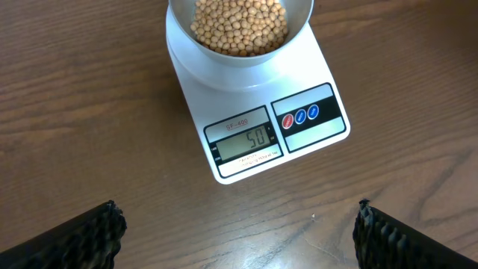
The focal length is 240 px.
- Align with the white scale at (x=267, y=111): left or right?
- right
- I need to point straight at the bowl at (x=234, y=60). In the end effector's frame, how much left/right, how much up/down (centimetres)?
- left by 0.5 centimeters; up by 4.0 centimeters
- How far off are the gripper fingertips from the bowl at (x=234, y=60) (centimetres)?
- 13.9 centimeters
